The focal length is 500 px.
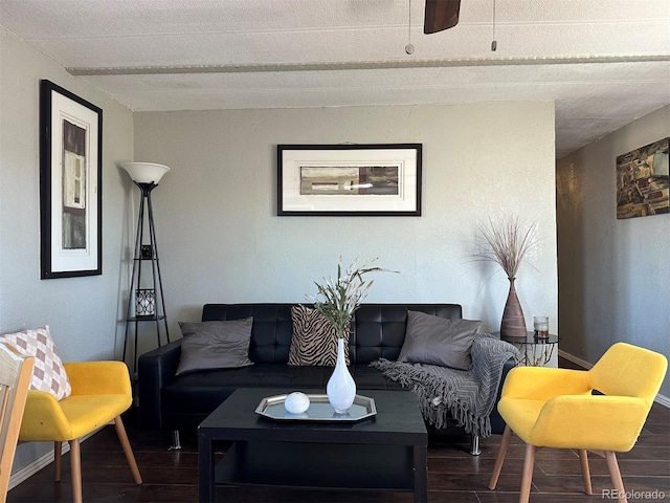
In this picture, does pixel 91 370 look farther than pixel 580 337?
No

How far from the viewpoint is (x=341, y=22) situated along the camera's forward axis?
2.56 meters

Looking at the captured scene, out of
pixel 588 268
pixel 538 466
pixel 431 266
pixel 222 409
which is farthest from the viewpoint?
pixel 588 268

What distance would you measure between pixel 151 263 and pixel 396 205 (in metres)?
2.03

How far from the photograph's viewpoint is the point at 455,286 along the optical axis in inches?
154

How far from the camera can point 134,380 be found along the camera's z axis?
3.82 meters

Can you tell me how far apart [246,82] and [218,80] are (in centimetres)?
19

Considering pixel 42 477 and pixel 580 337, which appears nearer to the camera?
pixel 42 477

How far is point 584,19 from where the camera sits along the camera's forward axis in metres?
2.53

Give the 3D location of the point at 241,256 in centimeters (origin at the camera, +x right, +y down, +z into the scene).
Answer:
(-75, 4, 400)

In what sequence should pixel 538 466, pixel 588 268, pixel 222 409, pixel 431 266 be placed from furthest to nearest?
pixel 588 268 > pixel 431 266 > pixel 538 466 > pixel 222 409

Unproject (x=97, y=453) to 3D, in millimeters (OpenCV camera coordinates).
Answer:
(-1429, 1214, 3014)

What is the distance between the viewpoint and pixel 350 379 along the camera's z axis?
89.5 inches

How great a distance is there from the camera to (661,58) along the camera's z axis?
2.91 metres

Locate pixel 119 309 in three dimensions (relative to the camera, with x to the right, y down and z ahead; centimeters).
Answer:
(-166, 45, 385)

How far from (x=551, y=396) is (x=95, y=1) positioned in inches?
116

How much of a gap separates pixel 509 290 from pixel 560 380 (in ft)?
4.09

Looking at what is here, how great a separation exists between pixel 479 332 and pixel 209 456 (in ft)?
8.06

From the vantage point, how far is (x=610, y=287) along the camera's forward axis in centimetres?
472

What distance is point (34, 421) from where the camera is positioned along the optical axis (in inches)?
83.1

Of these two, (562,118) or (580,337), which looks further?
(580,337)

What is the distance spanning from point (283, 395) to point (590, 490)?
62.8 inches

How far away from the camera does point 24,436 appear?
84.6 inches
